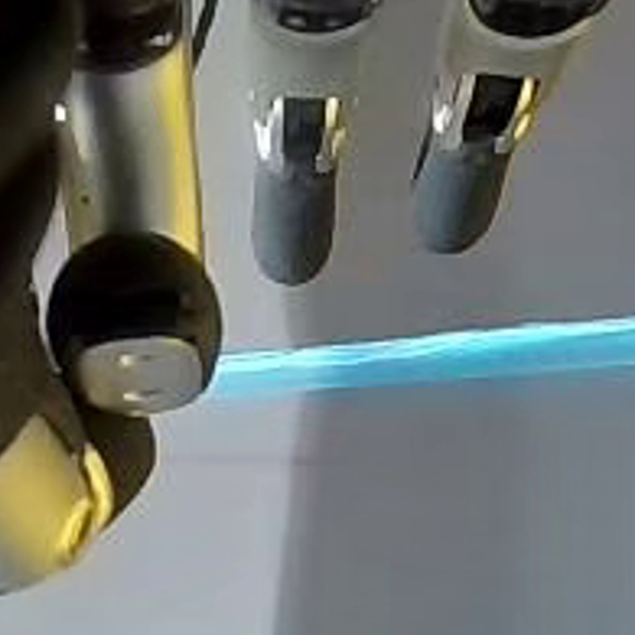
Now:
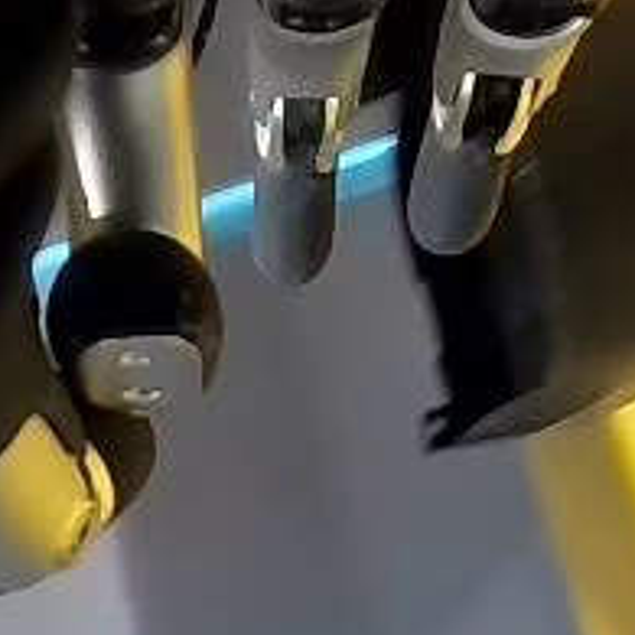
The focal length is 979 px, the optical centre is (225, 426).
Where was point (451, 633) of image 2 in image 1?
out of view
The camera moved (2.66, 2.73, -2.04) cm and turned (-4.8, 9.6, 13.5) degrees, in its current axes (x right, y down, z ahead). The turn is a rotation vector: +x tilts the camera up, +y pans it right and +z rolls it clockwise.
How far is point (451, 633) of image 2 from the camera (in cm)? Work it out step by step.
In image 1: out of view, so can't triangulate
Depth ≈ 78.5 cm
